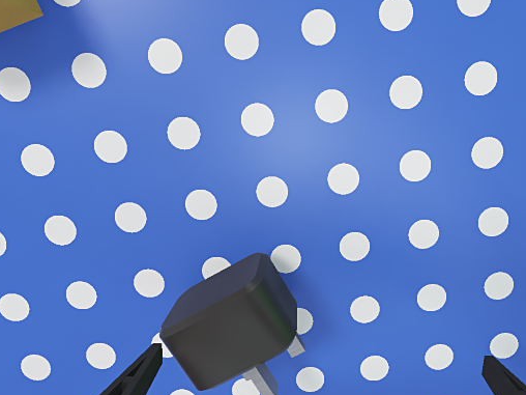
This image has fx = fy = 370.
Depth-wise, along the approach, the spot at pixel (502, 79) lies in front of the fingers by 0.036 meters.
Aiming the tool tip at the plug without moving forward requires 0.030 meters left and 0.012 meters up.
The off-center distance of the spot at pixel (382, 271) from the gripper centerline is 0.027 meters right.
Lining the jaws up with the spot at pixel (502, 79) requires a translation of 0.070 meters right and 0.094 meters up.
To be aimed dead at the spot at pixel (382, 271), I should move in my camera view up.
